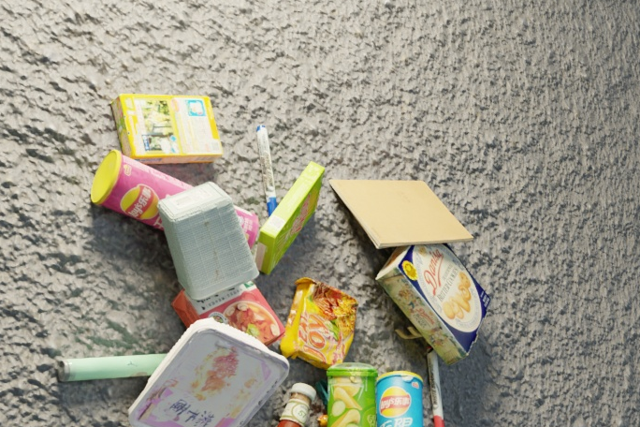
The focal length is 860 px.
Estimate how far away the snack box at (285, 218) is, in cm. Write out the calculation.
Opposite edges: (324, 168), (255, 263)
True size across the line of sight ≈ 16.5 cm
Apparent size = √((324 − 255)² + (263 − 168)²) = 117 px
Depth = focal length × true size ÷ apparent size = 860 × 16.5 ÷ 117 = 121.3 cm
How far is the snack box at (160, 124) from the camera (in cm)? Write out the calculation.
Opposite edges: (117, 129), (218, 129)
True size across the line of sight ≈ 13.5 cm
Apparent size = 218 − 117 = 101 px
Depth = focal length × true size ÷ apparent size = 860 × 13.5 ÷ 101 = 115.0 cm
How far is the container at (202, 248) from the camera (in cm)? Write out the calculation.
Opposite edges: (188, 189), (223, 290)
True size across the line of sight ≈ 13.1 cm
Apparent size = √((223 − 188)² + (290 − 189)²) = 107 px
Depth = focal length × true size ÷ apparent size = 860 × 13.1 ÷ 107 = 105.3 cm
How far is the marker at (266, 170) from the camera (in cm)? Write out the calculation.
Opposite edges: (260, 125), (272, 213)
True size across the line of sight ≈ 13.0 cm
Apparent size = √((272 − 260)² + (213 − 125)²) = 89 px
Depth = focal length × true size ÷ apparent size = 860 × 13.0 ÷ 89 = 125.6 cm
